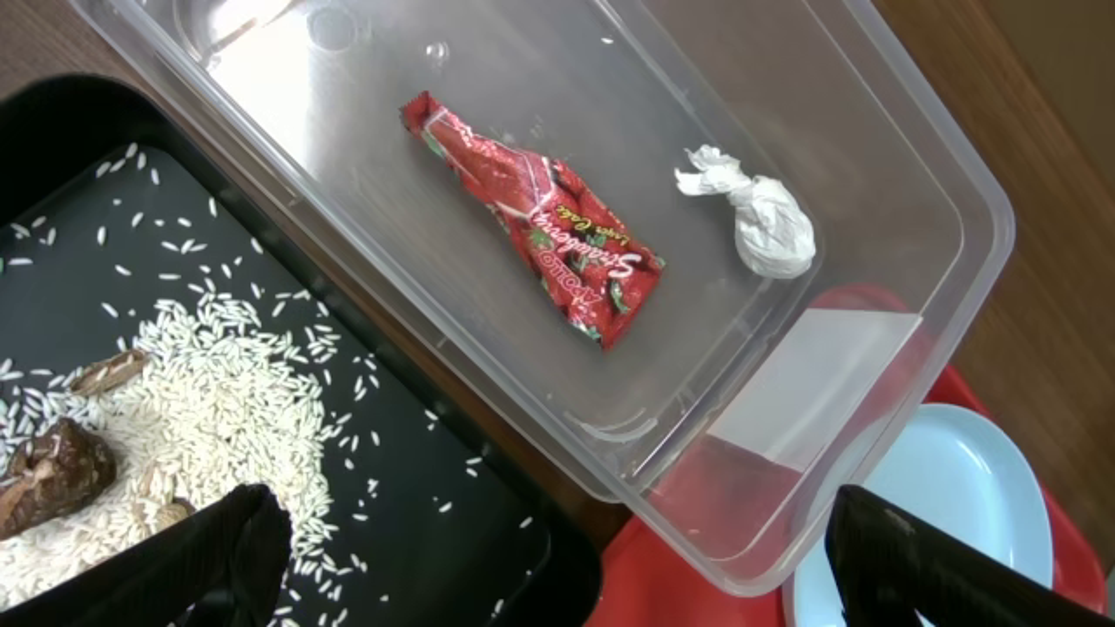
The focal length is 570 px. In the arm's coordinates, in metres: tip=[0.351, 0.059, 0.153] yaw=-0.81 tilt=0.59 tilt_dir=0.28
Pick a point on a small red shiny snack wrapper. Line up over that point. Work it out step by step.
Small red shiny snack wrapper: pixel (594, 263)
Where the gripper would land: (447, 413)
Error right in the picture ≈ 0.063 m
Error up in the picture ≈ 0.068 m
Picture right, in the arm's axes = (cos(yaw), sin(yaw)) = (cos(-0.81), sin(-0.81)) = (0.689, -0.724)
Picture up, in the arm's axes = (-sin(yaw), cos(yaw)) = (0.724, 0.689)
Move = error right × picture right + error up × picture up = 0.063 × (0.689, -0.724) + 0.068 × (0.724, 0.689) = (0.093, 0.001) m
New position = tip + move = (0.351, 0.059) + (0.093, 0.001) = (0.444, 0.060) m
Length of the move = √(0.093² + 0.001²) = 0.093 m
Lined up before moving (within 0.02 m)? 0.093 ≥ 0.02, so no
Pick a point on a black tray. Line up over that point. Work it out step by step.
Black tray: pixel (459, 559)
Where the gripper would land: (447, 413)
Error right in the picture ≈ 0.007 m
Error up in the picture ≈ -0.064 m
Picture right, in the arm's axes = (cos(yaw), sin(yaw)) = (cos(-0.81), sin(-0.81)) = (0.689, -0.724)
Picture up, in the arm's axes = (-sin(yaw), cos(yaw)) = (0.724, 0.689)
Move = error right × picture right + error up × picture up = 0.007 × (0.689, -0.724) + (-0.064) × (0.724, 0.689) = (-0.042, -0.049) m
New position = tip + move = (0.351, 0.059) + (-0.042, -0.049) = (0.309, 0.010) m
Length of the move = √((-0.042)² + (-0.049)²) = 0.065 m
Lined up before moving (within 0.02 m)? 0.065 ≥ 0.02, so no
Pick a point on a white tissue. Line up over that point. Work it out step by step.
White tissue: pixel (776, 246)
Where the gripper would land: (447, 413)
Error right in the picture ≈ 0.149 m
Error up in the picture ≈ 0.079 m
Picture right, in the arm's axes = (cos(yaw), sin(yaw)) = (cos(-0.81), sin(-0.81)) = (0.689, -0.724)
Picture up, in the arm's axes = (-sin(yaw), cos(yaw)) = (0.724, 0.689)
Move = error right × picture right + error up × picture up = 0.149 × (0.689, -0.724) + 0.079 × (0.724, 0.689) = (0.160, -0.053) m
New position = tip + move = (0.351, 0.059) + (0.160, -0.053) = (0.511, 0.006) m
Length of the move = √(0.160² + (-0.053)²) = 0.169 m
Lined up before moving (within 0.02 m)? 0.169 ≥ 0.02, so no
